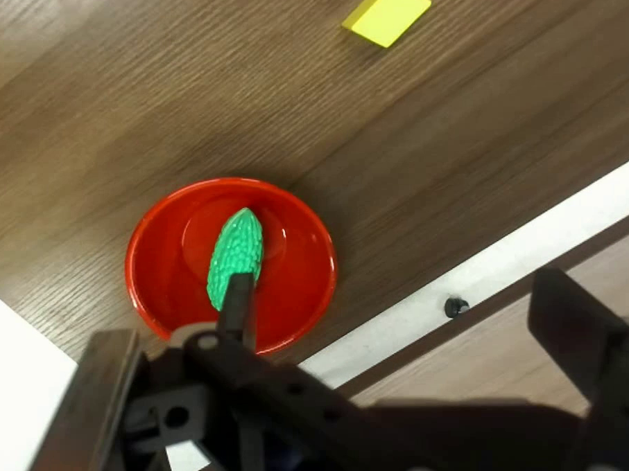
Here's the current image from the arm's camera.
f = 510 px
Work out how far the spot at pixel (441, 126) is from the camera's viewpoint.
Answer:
39.7 centimetres.
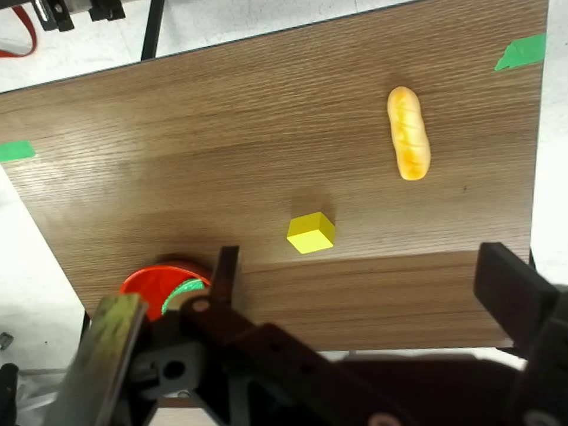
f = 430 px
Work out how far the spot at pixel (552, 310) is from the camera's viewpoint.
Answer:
11.8 centimetres.
